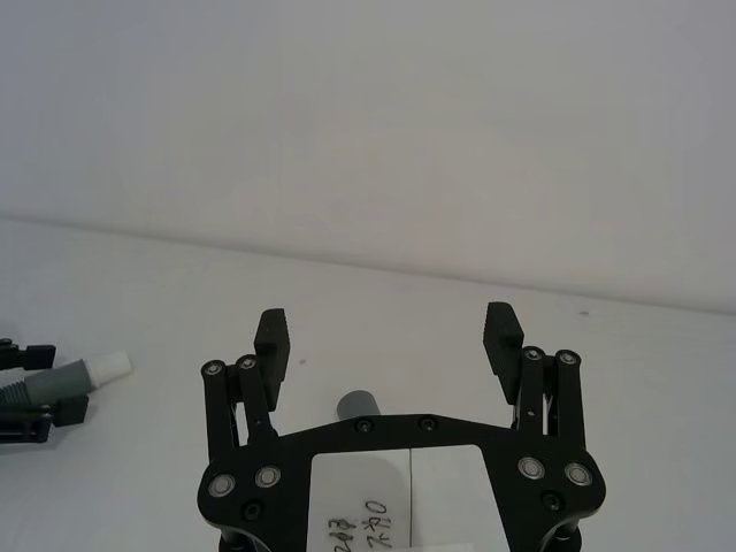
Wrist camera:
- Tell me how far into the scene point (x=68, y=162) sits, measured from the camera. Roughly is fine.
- Around 0.49 m.
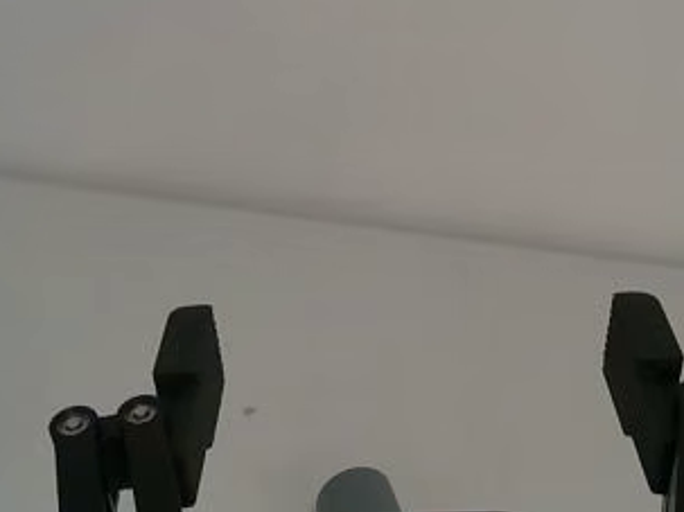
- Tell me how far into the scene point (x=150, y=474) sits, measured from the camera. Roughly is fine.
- Around 0.14 m.
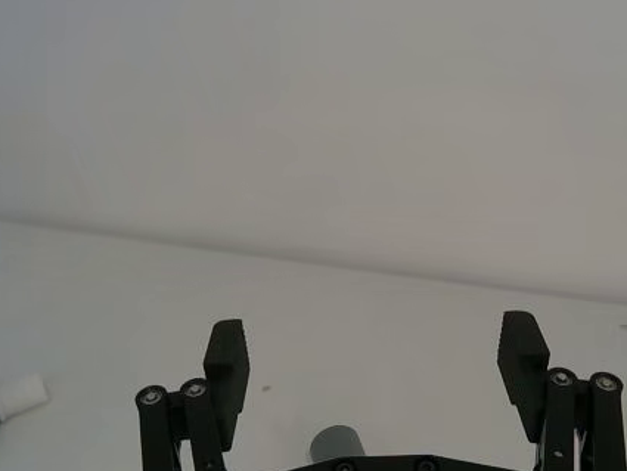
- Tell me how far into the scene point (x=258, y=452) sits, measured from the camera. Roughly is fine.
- Around 0.32 m.
